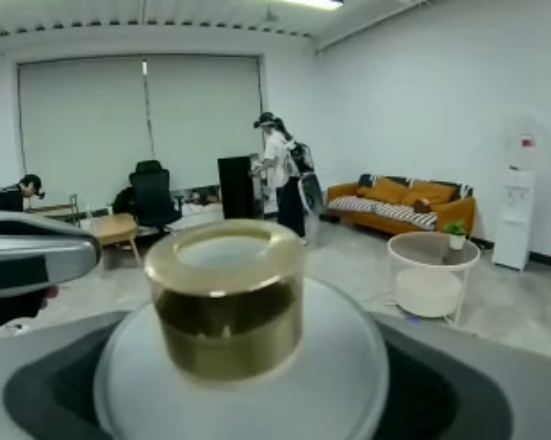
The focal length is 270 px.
Of the spot at (x=214, y=97) and the spot at (x=298, y=16), which lies nearer to the camera? Answer in a sentence.
Answer: Out of the spot at (x=214, y=97) and the spot at (x=298, y=16), closest to the camera is the spot at (x=298, y=16).
From the camera, how far is the spot at (x=411, y=93) (centimetres)? Answer in a sentence.
Answer: In this image, the depth of the spot at (x=411, y=93) is roughly 307 cm.
What is the direct line distance between the spot at (x=411, y=93) and the spot at (x=214, y=97) (centimetres)? Answer in a sentence.
Answer: The direct distance between the spot at (x=411, y=93) and the spot at (x=214, y=97) works out to 284 cm.
What depth would a depth sensor at the camera report for the spot at (x=316, y=97) (centimetres)? Answer in a sentence.
Answer: The spot at (x=316, y=97) is at a depth of 448 cm.
Can you tell how far the spot at (x=341, y=102) is from the camera (centimetres)? Answer in a sentence.
Answer: The image puts the spot at (x=341, y=102) at a depth of 416 cm.
Does the spot at (x=198, y=164) appear closer to the camera than the spot at (x=91, y=146) in this picture? (Y/N)
Answer: N
Work out how far the spot at (x=198, y=164) is from the spot at (x=298, y=16). (Unit: centimetres) Answer in a sentence.
Answer: In the real scene, the spot at (x=198, y=164) and the spot at (x=298, y=16) are separated by 272 cm, point to point.
What's the straight distance from the spot at (x=91, y=146) over to the spot at (x=341, y=102) (centimetres)? Answer in a sentence.
Answer: A string stretched from the spot at (x=91, y=146) to the spot at (x=341, y=102) would measure 395 cm.
